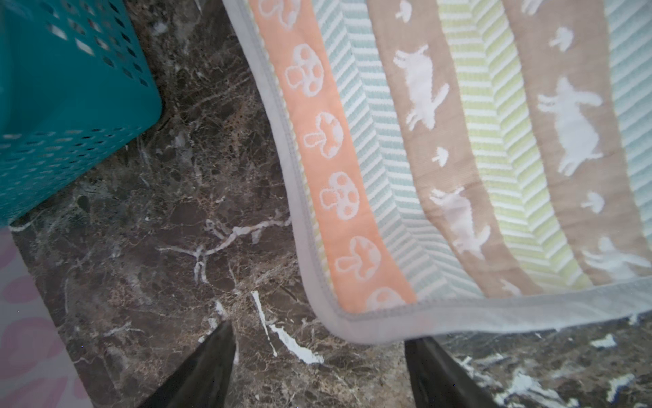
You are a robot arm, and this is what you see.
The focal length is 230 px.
From the camera's view, the hand is located, with respect to the blue basket at <80, 99>, on the right.
To bring the pale chevron towel at <460, 119> to the horizontal middle of the image, push it to the left.
